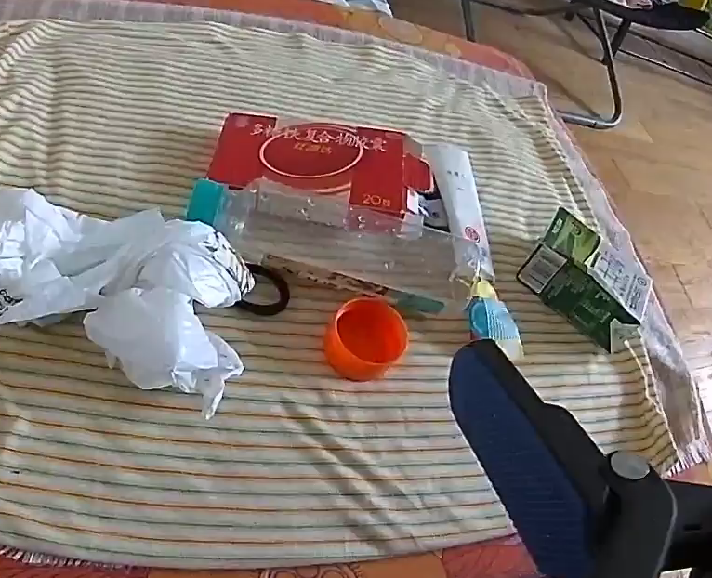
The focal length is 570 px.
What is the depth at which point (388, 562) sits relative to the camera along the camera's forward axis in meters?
0.290

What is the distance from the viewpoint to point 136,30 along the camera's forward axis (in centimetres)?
46.6

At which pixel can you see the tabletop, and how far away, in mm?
(301, 484), 294 mm

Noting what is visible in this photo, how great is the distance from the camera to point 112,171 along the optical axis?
1.188 feet

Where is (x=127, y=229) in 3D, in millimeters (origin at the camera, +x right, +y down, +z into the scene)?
(-121, -30, 287)

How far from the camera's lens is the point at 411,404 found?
0.344 metres

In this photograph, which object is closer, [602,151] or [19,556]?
[19,556]

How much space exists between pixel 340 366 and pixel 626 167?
4.083ft

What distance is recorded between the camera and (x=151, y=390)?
0.289m

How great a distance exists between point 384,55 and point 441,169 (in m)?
0.193

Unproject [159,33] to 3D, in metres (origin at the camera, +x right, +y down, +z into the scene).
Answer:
(-0.178, -0.237, 0.472)

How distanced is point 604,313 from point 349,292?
0.205 metres

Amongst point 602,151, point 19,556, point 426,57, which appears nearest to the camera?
point 19,556

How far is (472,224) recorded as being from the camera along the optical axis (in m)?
0.428

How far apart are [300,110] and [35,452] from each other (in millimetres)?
346

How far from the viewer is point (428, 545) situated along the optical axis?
0.298 metres

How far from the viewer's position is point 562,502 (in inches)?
3.12

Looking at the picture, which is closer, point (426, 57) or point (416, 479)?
point (416, 479)
